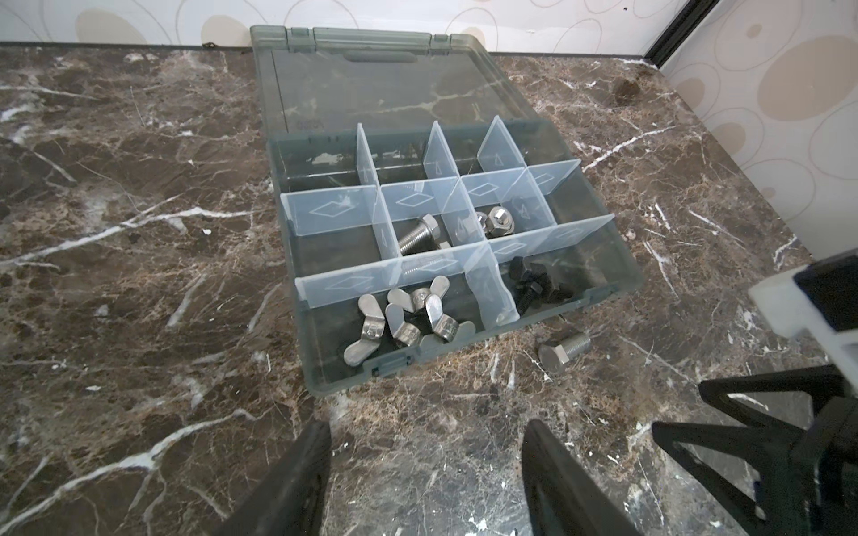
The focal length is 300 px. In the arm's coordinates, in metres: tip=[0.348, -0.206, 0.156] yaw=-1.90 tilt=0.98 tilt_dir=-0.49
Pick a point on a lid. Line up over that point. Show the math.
Lid: pixel (338, 79)
Going straight down, the gripper lands at: (380, 438)
Offset right in the image ≈ -0.074 m
Offset up in the image ≈ 0.355 m
Image right, in the arm's axes = (cos(yaw), sin(yaw)) = (cos(-1.90), sin(-1.90)) = (-0.323, -0.946)
Image up, in the arm's axes = (-sin(yaw), cos(yaw)) = (0.946, -0.323)
Move = offset right × image right + offset up × image up = -0.074 × (-0.323, -0.946) + 0.355 × (0.946, -0.323) = (0.360, -0.045) m
New position = tip + move = (0.348, -0.206) + (0.360, -0.045) = (0.708, -0.251) m
Length of the move = √(0.360² + (-0.045)²) = 0.363 m
Already lined up (within 0.02 m)? 0.363 ≥ 0.02, so no
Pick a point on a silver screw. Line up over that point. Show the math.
Silver screw: pixel (427, 229)
Going straight down, the gripper lands at: (380, 438)
Offset right in the image ≈ 0.030 m
Offset up in the image ≈ 0.158 m
Image right, in the arm's axes = (cos(yaw), sin(yaw)) = (cos(-1.90), sin(-1.90)) = (-0.323, -0.946)
Image up, in the arm's axes = (-sin(yaw), cos(yaw)) = (0.946, -0.323)
Move = offset right × image right + offset up × image up = 0.030 × (-0.323, -0.946) + 0.158 × (0.946, -0.323) = (0.140, -0.079) m
New position = tip + move = (0.348, -0.206) + (0.140, -0.079) = (0.488, -0.285) m
Length of the move = √(0.140² + (-0.079)²) = 0.161 m
Already lined up (within 0.02 m)? 0.161 ≥ 0.02, so no
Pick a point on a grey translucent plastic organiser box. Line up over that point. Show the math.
Grey translucent plastic organiser box: pixel (436, 181)
Going straight down, the gripper lands at: (380, 438)
Offset right in the image ≈ 0.030 m
Offset up in the image ≈ 0.180 m
Image right, in the arm's axes = (cos(yaw), sin(yaw)) = (cos(-1.90), sin(-1.90)) = (-0.323, -0.946)
Image up, in the arm's axes = (-sin(yaw), cos(yaw)) = (0.946, -0.323)
Move = offset right × image right + offset up × image up = 0.030 × (-0.323, -0.946) + 0.180 × (0.946, -0.323) = (0.161, -0.087) m
New position = tip + move = (0.348, -0.206) + (0.161, -0.087) = (0.509, -0.293) m
Length of the move = √(0.161² + (-0.087)²) = 0.183 m
Already lined up (within 0.02 m)? 0.183 ≥ 0.02, so no
